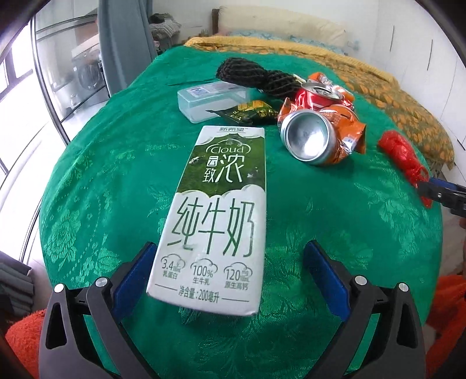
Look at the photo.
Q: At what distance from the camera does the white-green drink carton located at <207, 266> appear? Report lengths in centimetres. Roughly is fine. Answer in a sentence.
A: The range from the camera to the white-green drink carton located at <207, 266> is 7 cm.
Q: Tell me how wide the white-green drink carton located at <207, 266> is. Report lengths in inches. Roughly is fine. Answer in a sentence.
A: The span of the white-green drink carton located at <207, 266> from edge to edge is 2 in.
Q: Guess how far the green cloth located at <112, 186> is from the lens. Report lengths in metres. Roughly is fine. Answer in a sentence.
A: The range from the camera to the green cloth located at <112, 186> is 0.15 m.
